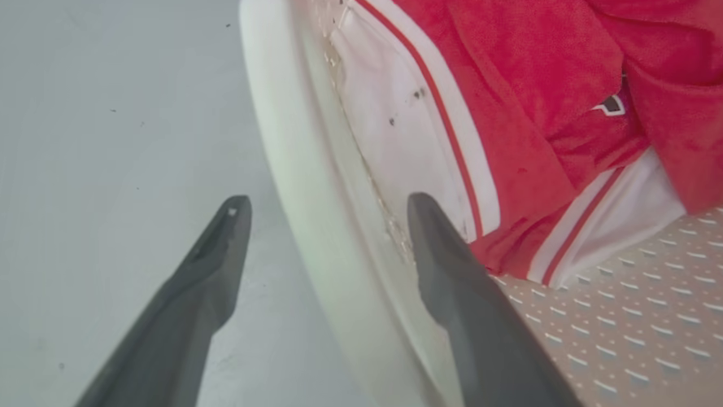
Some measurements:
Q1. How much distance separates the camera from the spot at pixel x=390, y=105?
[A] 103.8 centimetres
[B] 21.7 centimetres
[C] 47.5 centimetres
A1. [B]

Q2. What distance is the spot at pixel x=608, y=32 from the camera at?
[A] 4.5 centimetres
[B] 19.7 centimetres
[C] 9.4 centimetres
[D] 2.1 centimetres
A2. [B]

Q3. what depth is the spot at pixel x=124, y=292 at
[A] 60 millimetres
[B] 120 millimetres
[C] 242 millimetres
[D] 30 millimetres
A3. [C]

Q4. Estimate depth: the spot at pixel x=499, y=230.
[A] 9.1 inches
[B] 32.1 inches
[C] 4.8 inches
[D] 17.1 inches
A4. [A]

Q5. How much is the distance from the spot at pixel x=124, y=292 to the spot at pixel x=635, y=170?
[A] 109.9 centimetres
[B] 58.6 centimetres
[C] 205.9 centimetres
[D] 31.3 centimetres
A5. [D]

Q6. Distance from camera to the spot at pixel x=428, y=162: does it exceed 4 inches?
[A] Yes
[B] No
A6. [A]

